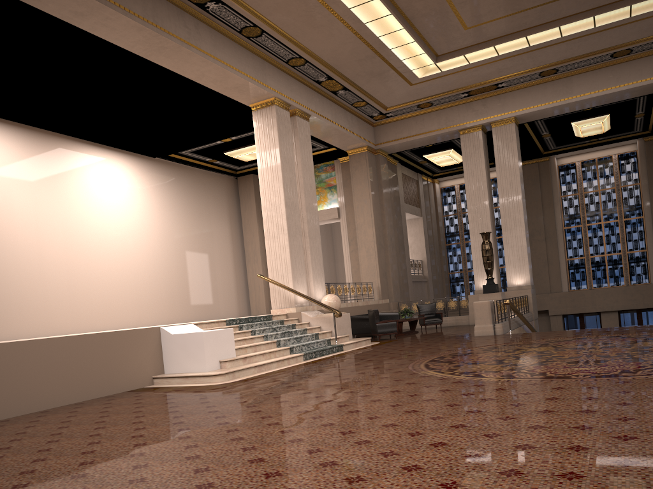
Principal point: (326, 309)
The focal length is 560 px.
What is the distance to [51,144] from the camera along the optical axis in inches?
581

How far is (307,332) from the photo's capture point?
13105 mm

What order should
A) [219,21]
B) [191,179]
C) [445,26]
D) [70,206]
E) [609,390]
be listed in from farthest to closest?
[191,179]
[70,206]
[445,26]
[219,21]
[609,390]

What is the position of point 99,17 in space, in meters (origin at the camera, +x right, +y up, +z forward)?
(-3.89, 5.00, 9.62)

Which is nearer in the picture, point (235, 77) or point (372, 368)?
point (372, 368)

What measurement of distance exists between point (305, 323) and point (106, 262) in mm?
6448

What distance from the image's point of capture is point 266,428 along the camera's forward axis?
4928mm

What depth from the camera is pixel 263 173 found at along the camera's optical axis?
14.3m

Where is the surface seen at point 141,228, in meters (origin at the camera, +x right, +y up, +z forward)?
(-5.71, 2.47, 17.31)

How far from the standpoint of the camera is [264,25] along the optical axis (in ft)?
39.8

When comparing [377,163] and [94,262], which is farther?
[377,163]

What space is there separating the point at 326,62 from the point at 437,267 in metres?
12.6

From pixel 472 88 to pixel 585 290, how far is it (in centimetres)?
1006

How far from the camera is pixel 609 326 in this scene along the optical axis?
2244 centimetres

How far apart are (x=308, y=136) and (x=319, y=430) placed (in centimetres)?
1228

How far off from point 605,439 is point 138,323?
50.0 feet

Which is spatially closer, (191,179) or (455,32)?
(455,32)

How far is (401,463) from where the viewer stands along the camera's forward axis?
347 cm

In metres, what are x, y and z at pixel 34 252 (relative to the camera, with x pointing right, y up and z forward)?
(-7.32, 1.41, 14.06)

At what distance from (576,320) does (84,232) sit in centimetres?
1889

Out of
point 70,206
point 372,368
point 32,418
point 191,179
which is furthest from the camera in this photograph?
point 191,179

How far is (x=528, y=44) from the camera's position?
14.6 m

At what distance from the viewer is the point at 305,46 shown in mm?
13497
